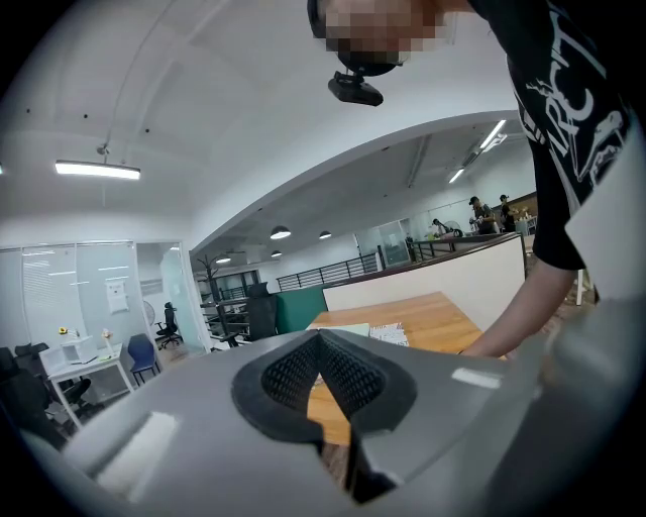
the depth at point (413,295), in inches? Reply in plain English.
The camera is separated from point (413,295) by 42.3 in.
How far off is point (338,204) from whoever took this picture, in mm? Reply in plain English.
Seen from the camera, point (338,204) lies at a depth of 5880 mm.
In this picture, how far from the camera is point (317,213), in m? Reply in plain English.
Seen from the camera, point (317,213) lies at a depth of 6.251 m.
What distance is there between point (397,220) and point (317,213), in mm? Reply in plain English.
Point (397,220) and point (317,213) are 3417 mm apart.
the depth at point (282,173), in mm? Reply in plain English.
The distance from the camera to point (282,173) is 1577 mm.
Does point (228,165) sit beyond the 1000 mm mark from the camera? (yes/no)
yes
